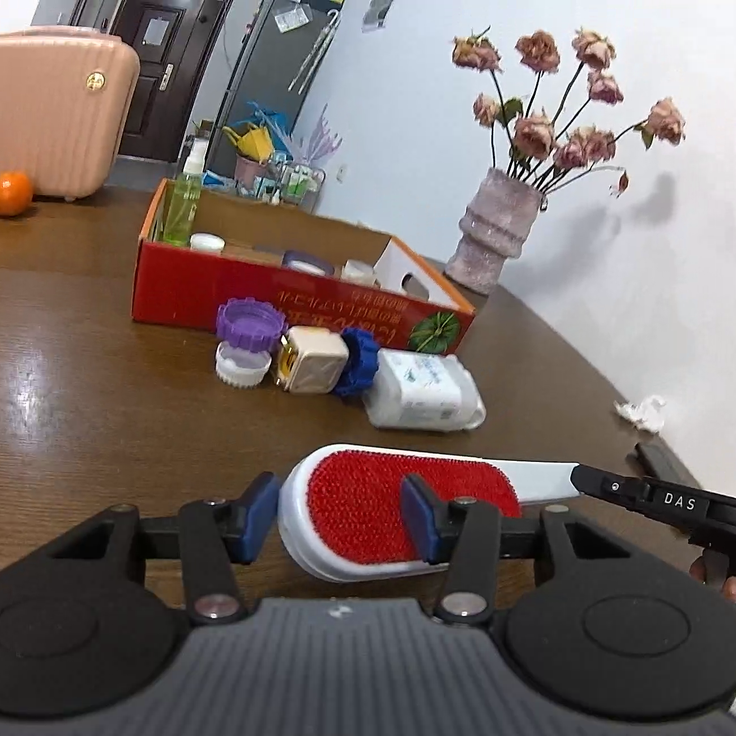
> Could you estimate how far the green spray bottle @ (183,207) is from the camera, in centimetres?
Close to 43.6 centimetres.
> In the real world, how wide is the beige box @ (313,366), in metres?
Around 0.051 metres, I'd say.
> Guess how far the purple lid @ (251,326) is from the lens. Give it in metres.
It's 0.314 metres away.
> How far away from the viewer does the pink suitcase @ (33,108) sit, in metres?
That's 0.350 metres.
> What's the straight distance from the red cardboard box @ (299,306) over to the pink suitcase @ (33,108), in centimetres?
I get 46.5 centimetres.
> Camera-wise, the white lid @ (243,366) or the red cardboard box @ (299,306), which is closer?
I'd say the white lid.
